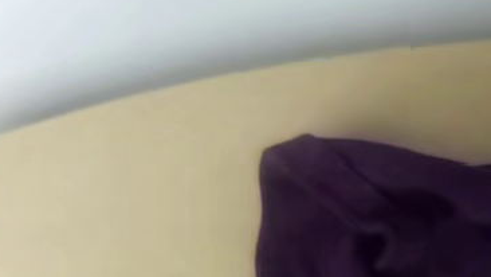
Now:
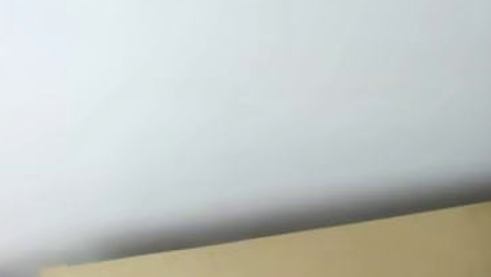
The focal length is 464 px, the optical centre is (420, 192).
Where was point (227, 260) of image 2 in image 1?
[163, 121]
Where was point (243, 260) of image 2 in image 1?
[196, 118]
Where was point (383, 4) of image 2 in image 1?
out of view
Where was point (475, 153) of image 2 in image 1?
out of view
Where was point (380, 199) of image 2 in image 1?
[444, 31]
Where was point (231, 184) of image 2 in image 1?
out of view
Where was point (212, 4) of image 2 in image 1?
out of view
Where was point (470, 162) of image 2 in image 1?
out of view
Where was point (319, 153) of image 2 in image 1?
out of view
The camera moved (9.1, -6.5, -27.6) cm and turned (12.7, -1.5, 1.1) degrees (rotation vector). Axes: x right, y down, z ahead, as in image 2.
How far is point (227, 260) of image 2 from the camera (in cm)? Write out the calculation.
In image 1: (163, 121)
Lens distortion: too large to triangulate
Depth by eye ≈ 50.8 cm
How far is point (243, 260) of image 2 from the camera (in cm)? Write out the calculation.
In image 1: (196, 118)
Lens distortion: too large to triangulate
Depth by eye ≈ 50.9 cm
